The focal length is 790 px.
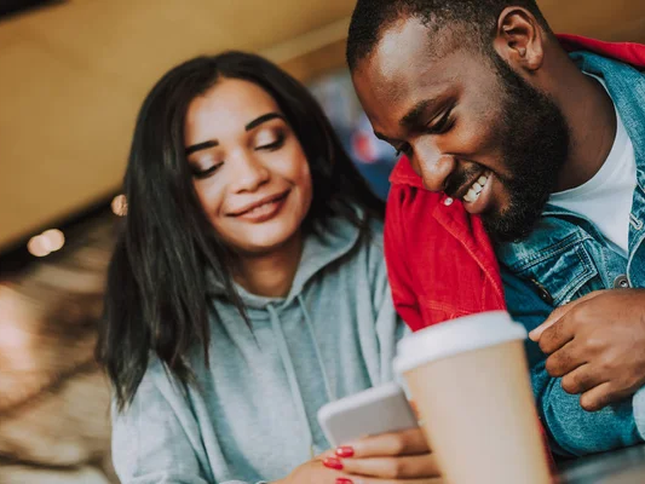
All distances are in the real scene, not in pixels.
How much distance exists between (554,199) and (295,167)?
1.67 feet

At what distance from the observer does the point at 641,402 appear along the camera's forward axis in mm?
917

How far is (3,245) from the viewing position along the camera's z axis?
2.70 metres

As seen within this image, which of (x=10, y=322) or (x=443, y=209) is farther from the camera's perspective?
(x=10, y=322)

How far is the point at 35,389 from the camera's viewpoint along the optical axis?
2.21m

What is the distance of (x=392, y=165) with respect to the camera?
254 centimetres

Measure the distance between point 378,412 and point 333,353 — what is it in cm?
77

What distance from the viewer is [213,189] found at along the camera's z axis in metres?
1.52

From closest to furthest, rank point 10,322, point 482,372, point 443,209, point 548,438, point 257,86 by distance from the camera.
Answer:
point 482,372 < point 548,438 < point 443,209 < point 257,86 < point 10,322

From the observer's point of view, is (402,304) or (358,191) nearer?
(402,304)

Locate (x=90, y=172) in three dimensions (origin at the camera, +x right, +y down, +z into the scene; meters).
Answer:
(-0.84, -0.25, 2.87)

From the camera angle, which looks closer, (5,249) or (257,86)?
(257,86)

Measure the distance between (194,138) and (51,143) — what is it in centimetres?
137

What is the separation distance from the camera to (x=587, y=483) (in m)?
0.78

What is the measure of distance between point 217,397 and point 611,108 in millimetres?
867

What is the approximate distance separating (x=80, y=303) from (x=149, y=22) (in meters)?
0.96

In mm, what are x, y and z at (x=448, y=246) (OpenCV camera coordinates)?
(207, 7, 1308)

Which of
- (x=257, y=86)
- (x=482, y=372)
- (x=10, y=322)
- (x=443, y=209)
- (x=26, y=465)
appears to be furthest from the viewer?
(x=10, y=322)

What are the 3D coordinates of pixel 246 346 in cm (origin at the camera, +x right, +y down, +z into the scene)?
(-15, 21, 156)

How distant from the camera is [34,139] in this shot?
267 centimetres

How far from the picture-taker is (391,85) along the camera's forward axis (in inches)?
45.0

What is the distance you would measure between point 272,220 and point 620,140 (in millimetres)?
629

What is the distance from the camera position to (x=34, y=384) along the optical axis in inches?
87.6
